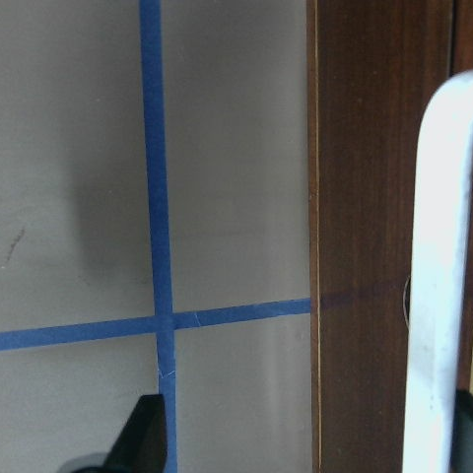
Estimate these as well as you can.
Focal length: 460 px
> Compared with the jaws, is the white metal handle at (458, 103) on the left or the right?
Right.
